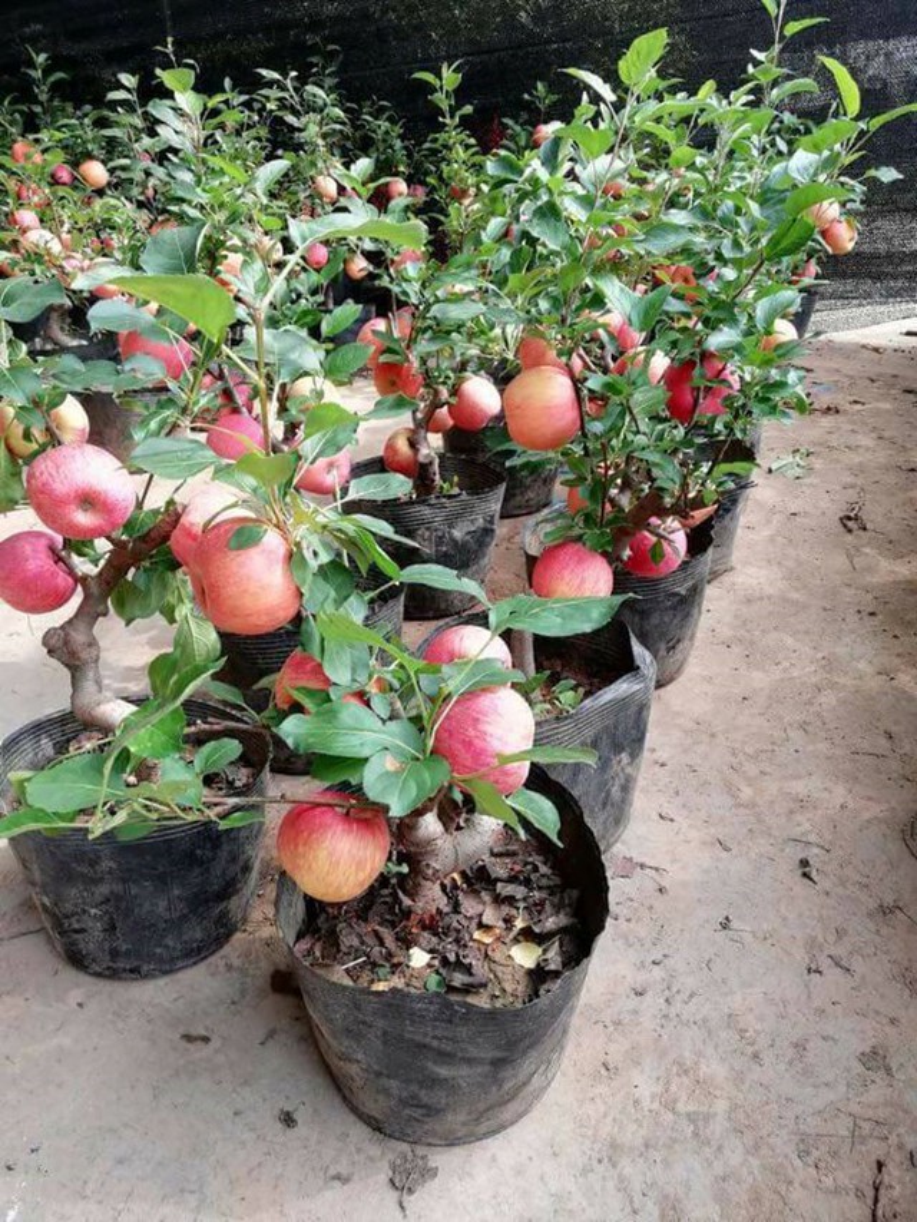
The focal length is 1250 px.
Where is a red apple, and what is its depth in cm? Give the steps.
Location: (333, 847)
Edges: (277, 838), (387, 854)
Apparent size = sqrt((387 - 277)^2 + (854 - 838)^2) = 111 px
Physical size: about 7.6 cm
Distance from the camera = focal length * physical size / apparent size = 1250 * 7.6 / 111 = 85.6 cm
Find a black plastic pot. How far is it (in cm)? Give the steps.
Location: (449, 1035)
Edges: (346, 1100), (606, 903)
Apparent size = sqrt((606 - 346)^2 + (1100 - 903)^2) = 326 px
Physical size: about 24.1 cm
Distance from the camera = focal length * physical size / apparent size = 1250 * 24.1 / 326 = 92.4 cm
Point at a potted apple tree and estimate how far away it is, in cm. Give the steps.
Location: (436, 878)
Edges: (440, 1141), (479, 590)
Apparent size = sqrt((479 - 440)^2 + (1141 - 590)^2) = 552 px
Physical size: about 40.4 cm
Distance from the camera = focal length * physical size / apparent size = 1250 * 40.4 / 552 = 91.5 cm
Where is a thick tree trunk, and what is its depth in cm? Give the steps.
Location: (85, 621)
Edges: (73, 712), (171, 509)
Apparent size = sqrt((171 - 73)^2 + (712 - 509)^2) = 225 px
Physical size: about 18.9 cm
Distance from the camera = focal length * physical size / apparent size = 1250 * 18.9 / 225 = 105.0 cm
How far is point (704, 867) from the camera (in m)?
1.23
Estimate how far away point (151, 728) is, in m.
0.79
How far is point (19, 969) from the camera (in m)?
1.13
